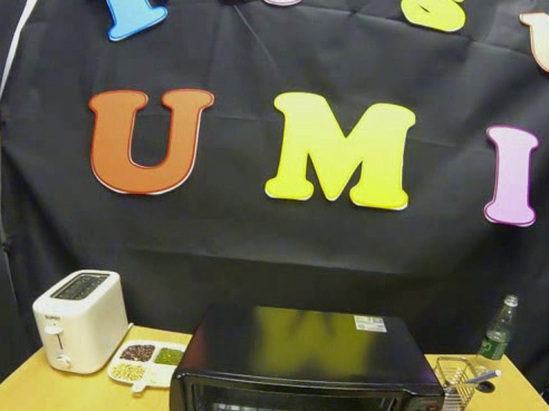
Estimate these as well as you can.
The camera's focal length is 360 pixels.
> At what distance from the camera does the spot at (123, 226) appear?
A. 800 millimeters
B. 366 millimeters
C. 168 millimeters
A
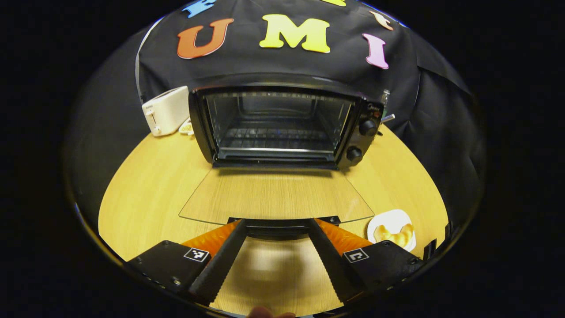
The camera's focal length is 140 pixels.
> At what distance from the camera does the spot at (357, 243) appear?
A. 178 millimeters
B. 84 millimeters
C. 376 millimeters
B
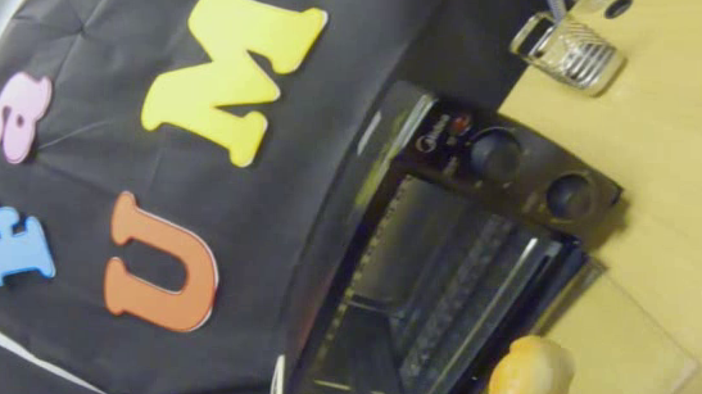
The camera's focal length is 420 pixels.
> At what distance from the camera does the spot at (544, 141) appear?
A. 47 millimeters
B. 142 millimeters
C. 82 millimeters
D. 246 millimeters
D
